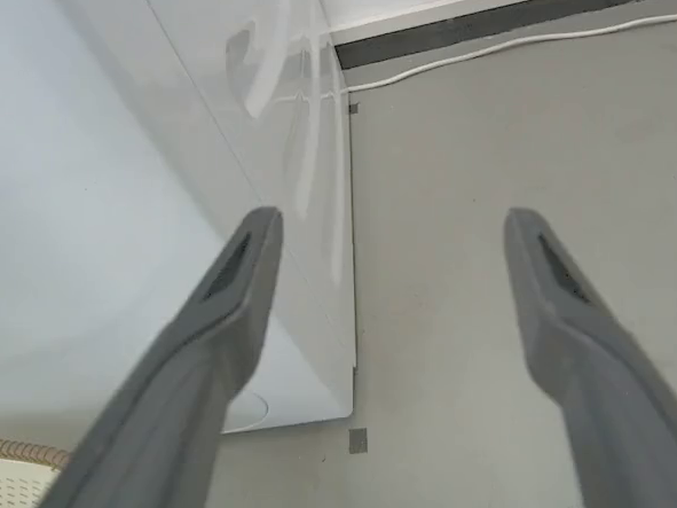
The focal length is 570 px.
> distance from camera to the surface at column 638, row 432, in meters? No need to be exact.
0.07m
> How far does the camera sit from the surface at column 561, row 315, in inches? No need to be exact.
3in
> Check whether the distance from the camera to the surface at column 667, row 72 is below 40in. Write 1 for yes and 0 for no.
1
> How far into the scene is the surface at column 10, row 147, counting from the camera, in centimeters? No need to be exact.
24cm
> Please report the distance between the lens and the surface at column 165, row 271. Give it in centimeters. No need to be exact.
31cm
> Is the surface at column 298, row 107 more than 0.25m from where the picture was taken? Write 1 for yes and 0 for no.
1
